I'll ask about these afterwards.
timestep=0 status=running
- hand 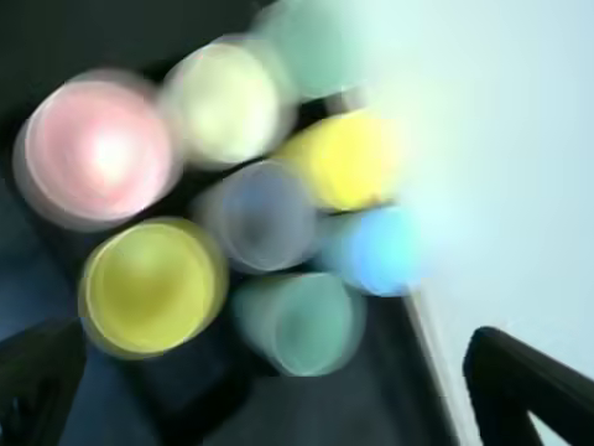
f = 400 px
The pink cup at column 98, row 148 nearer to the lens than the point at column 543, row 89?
Yes

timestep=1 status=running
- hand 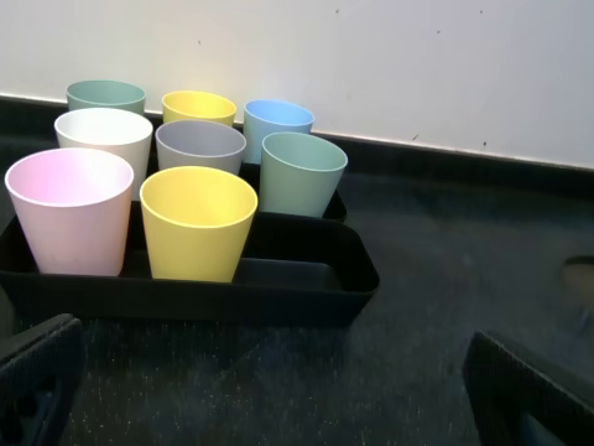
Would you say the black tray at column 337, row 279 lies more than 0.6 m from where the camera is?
No

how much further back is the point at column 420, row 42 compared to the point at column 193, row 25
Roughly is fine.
About 0.06 m

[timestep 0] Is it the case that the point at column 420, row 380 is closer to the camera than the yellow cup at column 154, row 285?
No

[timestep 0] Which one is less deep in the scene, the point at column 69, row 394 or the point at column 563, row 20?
The point at column 69, row 394

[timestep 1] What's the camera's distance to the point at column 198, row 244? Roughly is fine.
About 0.24 m

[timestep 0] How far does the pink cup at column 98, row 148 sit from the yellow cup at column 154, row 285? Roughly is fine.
About 0.08 m

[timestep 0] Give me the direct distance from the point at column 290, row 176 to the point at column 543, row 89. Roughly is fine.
About 0.16 m

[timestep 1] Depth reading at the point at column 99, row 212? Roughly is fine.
About 0.23 m

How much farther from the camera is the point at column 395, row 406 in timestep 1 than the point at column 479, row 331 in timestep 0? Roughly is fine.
0.16 m

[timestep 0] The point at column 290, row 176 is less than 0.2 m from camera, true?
No

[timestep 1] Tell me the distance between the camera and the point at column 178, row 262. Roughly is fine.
About 0.25 m

